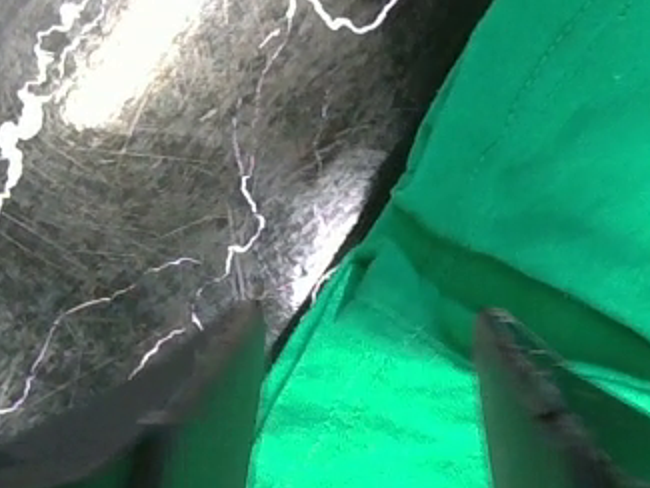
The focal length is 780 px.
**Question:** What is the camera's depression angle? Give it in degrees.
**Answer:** 60

